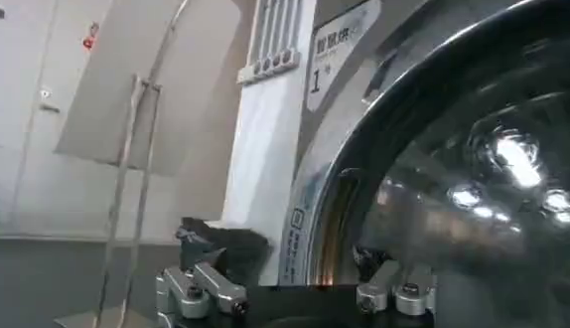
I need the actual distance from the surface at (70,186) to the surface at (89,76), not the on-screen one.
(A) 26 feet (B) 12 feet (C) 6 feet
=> C
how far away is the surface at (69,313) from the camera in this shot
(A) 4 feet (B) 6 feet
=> A
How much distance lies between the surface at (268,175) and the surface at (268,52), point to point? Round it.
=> 2 feet
